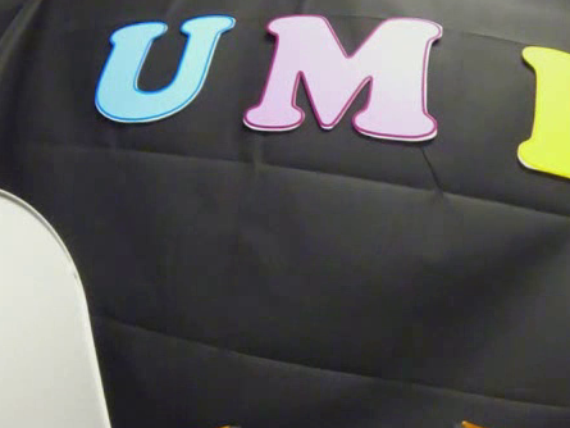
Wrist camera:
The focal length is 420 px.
Input: Which one is closer up, the surface at 80,314 or the surface at 132,387?
Output: surface at 80,314
Input: distance from the surface at 422,185 to the surface at 132,387, in centimeters? Digits only.
Output: 67.7
Input: For this image, determine the depth of the surface at 423,123. In centimeters, please. Digits only.
Output: 66.7
Input: Estimate how far from the lens the surface at 185,368 is. In centimeters, please. Digits only.
Output: 68.7
